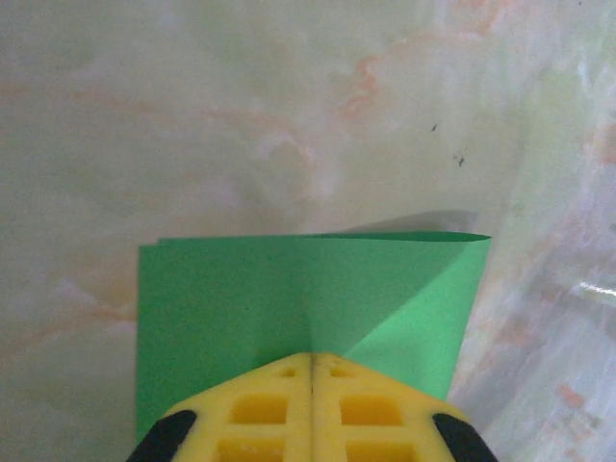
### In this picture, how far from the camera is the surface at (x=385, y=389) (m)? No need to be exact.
0.07 meters.

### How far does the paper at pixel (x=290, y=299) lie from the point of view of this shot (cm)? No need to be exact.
8 centimeters.

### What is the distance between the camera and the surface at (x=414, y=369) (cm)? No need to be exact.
12 centimeters.

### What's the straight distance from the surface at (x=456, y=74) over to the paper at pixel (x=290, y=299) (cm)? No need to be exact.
7 centimeters.

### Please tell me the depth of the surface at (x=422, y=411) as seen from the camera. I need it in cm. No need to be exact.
6 centimeters.

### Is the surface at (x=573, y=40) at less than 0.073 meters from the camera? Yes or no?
No.

